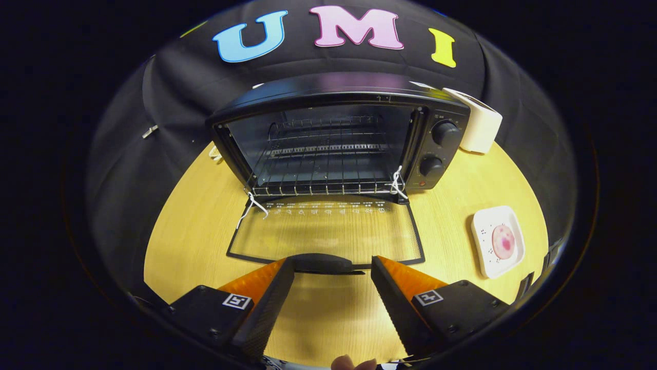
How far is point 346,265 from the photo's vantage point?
0.667 ft

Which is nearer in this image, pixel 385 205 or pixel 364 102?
pixel 364 102

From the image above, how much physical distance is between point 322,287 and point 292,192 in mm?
156

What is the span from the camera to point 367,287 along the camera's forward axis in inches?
7.28

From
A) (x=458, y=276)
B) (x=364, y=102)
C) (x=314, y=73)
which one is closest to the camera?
(x=364, y=102)

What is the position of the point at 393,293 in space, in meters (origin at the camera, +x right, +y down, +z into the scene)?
(0.038, 0.073, 0.082)

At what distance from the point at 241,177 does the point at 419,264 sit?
1.005ft

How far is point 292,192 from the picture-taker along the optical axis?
0.762 feet

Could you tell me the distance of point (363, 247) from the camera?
0.726ft

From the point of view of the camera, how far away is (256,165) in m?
0.26

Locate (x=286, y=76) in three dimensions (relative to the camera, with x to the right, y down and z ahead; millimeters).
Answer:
(-185, -527, 497)

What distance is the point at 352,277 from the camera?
0.20m

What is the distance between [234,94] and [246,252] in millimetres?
728

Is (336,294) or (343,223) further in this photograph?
(343,223)

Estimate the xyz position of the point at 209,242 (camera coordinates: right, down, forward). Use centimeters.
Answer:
(-22.9, 10.8, 23.5)

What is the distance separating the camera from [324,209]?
0.27 metres

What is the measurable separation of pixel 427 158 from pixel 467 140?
11.17 inches

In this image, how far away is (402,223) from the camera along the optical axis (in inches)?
9.46

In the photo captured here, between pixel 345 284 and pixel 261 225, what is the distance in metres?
0.17

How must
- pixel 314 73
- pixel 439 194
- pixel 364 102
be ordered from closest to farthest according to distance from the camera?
pixel 364 102 < pixel 439 194 < pixel 314 73

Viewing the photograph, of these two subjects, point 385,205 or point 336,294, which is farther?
point 385,205

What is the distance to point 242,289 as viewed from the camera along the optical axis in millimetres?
81

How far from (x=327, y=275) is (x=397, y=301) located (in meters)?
0.14
